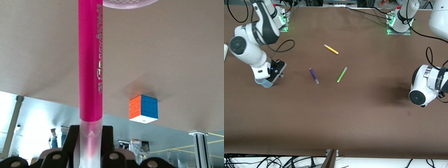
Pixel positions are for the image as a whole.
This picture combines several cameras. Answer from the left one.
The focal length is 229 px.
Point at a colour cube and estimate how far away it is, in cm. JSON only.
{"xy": [143, 108], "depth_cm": 64.3}
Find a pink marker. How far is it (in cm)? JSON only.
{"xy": [91, 44], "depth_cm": 12.9}
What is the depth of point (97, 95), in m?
0.136
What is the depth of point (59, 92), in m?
0.692
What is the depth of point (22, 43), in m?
0.461
